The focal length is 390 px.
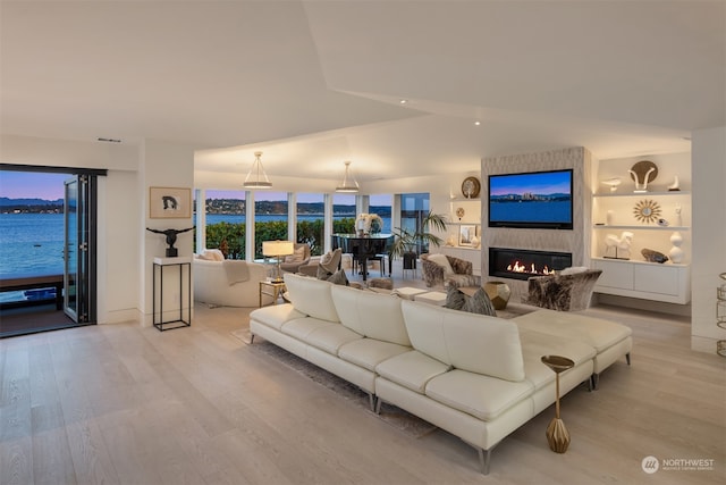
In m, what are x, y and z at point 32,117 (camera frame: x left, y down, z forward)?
(3.81, -1.44, 4.50)

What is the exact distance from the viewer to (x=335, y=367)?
3580 millimetres

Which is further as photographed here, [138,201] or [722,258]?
[138,201]

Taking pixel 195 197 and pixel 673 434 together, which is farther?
pixel 195 197

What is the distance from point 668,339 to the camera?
5.12 metres

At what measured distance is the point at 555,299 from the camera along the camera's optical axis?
594 centimetres

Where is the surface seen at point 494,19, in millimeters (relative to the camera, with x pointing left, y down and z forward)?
(-910, -1545, 2717)

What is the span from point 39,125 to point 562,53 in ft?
18.8

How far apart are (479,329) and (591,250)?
5.39 metres

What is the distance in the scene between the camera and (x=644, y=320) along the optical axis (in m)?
6.02

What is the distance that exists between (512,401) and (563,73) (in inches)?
104

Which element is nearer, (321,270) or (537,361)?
(537,361)

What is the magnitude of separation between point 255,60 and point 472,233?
260 inches

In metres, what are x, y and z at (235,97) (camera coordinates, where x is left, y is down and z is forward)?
(1.43, -1.63, 4.39)

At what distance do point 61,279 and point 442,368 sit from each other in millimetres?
6575

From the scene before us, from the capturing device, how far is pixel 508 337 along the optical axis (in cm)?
258

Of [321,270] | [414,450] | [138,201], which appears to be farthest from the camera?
[138,201]

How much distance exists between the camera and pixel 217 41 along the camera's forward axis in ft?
10.9

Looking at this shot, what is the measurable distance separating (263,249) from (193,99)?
2.78 m

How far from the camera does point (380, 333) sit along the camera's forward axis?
3570mm

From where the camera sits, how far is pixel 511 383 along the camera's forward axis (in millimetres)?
2676

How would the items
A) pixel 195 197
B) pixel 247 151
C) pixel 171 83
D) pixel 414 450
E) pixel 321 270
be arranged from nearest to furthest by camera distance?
pixel 414 450
pixel 171 83
pixel 321 270
pixel 247 151
pixel 195 197

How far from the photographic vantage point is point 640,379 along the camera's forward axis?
3826mm
